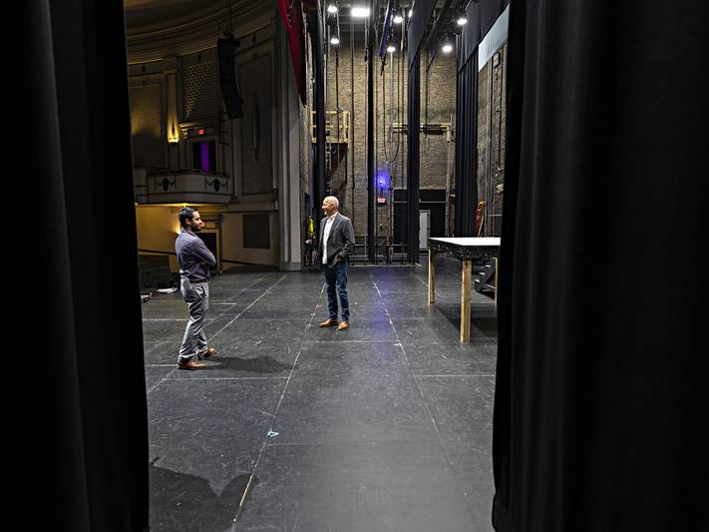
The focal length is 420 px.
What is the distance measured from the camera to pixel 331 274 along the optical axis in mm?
5688

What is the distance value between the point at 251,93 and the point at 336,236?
11411 mm

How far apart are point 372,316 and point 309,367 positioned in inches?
94.2

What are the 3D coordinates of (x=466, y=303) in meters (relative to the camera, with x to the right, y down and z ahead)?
(1.35, 0.46, 5.10)

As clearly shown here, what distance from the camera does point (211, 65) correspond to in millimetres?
15764

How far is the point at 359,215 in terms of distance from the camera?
18973 mm

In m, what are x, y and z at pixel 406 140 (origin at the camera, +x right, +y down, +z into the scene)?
(2.32, -5.63, 18.84)

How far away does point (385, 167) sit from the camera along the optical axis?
18.9 m

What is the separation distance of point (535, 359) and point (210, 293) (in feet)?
27.8

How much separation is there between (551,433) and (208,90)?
17576 millimetres

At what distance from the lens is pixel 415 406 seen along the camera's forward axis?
3.35 meters

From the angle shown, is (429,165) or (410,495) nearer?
(410,495)

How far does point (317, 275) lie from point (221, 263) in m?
6.53

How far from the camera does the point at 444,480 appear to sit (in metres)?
2.36

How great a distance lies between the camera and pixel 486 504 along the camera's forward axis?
85.1 inches

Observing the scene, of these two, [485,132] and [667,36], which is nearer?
[667,36]

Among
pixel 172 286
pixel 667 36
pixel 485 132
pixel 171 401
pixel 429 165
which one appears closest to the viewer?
pixel 667 36

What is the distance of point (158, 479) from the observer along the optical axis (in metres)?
2.37

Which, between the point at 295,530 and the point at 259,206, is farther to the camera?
the point at 259,206

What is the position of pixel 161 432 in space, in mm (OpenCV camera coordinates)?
(-1369, 1178, 2953)

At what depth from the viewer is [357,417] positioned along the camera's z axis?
3153mm

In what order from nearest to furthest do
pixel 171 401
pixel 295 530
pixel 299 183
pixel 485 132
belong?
pixel 295 530, pixel 171 401, pixel 299 183, pixel 485 132

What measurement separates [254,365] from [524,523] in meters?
3.42
